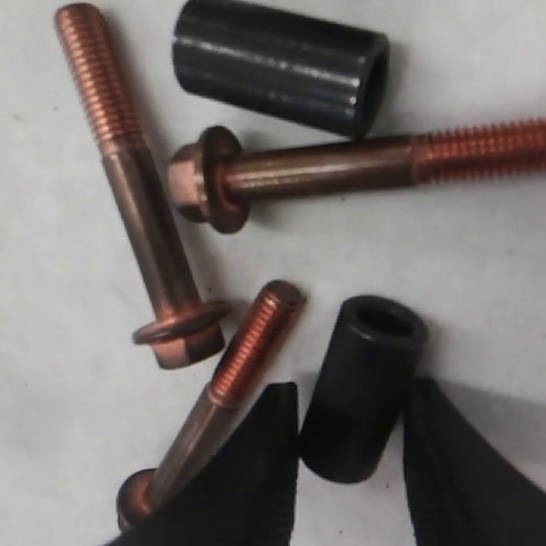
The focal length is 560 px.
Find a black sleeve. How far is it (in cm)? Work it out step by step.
Position in the image: (363, 381)
Opposite edges: (330, 480), (392, 300)
Size in pixels = √((392 − 330)² + (480 − 300)²) = 190 px
Physical size ≈ 3.6 cm
Depth = focal length × physical size / size in pixels = 560 × 3.6 / 190 = 10.6 cm
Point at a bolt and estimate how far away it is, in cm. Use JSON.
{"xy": [237, 370], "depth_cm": 11.5}
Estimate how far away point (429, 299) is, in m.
0.113
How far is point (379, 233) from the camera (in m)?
0.112
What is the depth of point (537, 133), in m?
0.088
